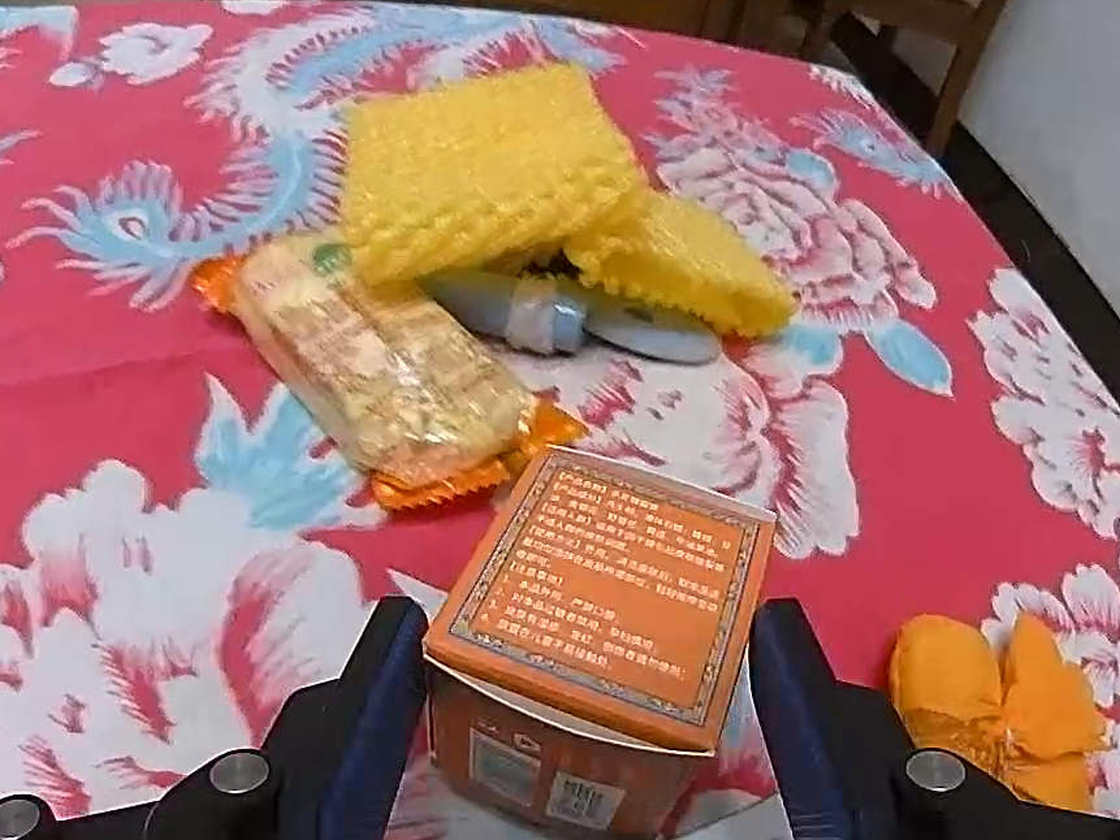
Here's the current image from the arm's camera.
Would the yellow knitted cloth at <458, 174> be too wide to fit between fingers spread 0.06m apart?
Yes

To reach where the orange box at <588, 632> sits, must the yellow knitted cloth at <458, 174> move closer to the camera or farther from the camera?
closer

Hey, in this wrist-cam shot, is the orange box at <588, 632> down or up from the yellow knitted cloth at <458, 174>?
down

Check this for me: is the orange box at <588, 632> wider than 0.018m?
Yes

